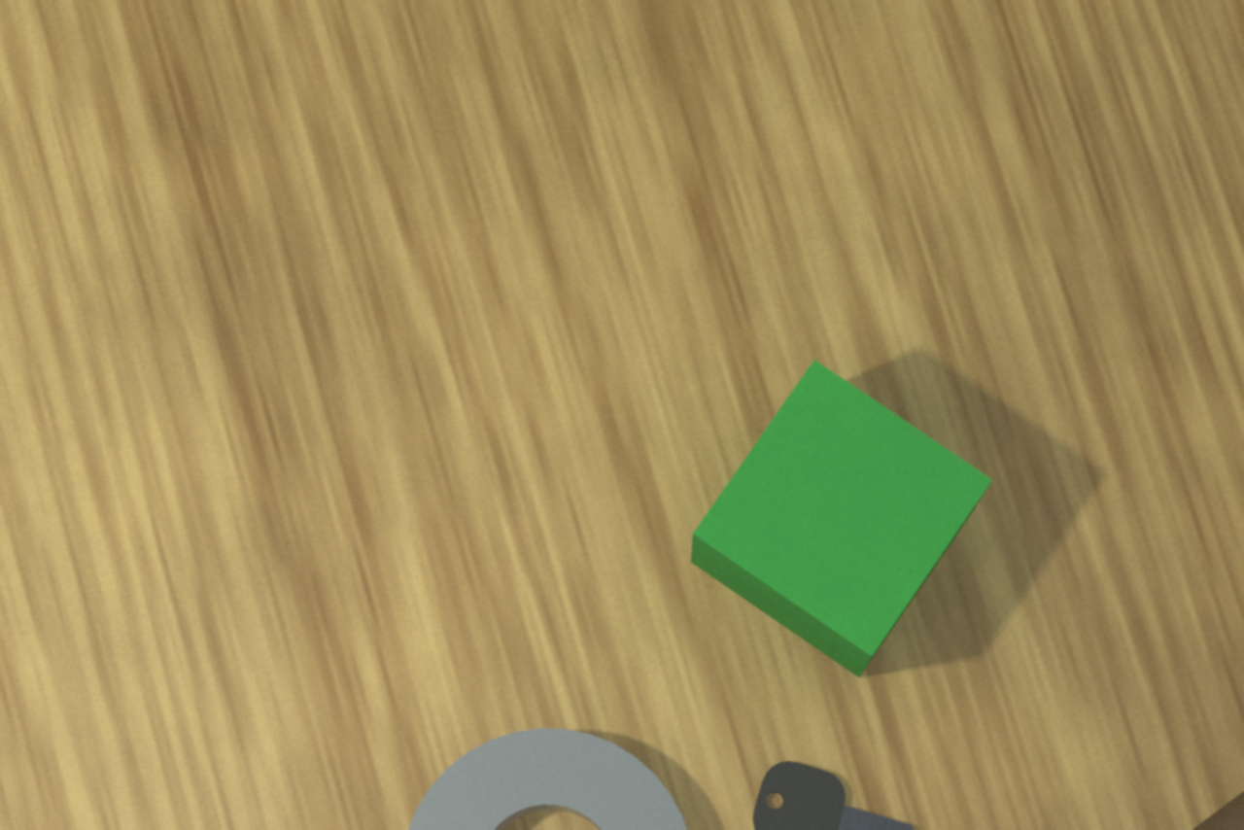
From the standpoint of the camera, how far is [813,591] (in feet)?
2.483

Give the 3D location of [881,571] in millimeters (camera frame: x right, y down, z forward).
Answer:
(57, 35, 757)

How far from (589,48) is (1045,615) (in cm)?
17.5

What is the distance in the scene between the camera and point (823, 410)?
764 millimetres

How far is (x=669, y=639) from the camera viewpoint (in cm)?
80.3

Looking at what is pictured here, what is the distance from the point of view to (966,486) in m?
0.761

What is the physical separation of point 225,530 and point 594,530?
8.7 cm

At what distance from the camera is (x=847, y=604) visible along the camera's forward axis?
75.6 centimetres

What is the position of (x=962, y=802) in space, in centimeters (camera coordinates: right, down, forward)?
(7.9, 9.0, 79.6)

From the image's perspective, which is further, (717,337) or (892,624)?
(717,337)

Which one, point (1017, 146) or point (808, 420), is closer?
point (808, 420)

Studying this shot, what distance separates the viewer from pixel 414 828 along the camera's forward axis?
77.7 cm

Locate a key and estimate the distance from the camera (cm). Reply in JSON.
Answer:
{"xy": [812, 803], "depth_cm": 79.3}

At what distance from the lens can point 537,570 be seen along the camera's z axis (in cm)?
80.7

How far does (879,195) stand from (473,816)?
17.8cm

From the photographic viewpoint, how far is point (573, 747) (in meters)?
0.780
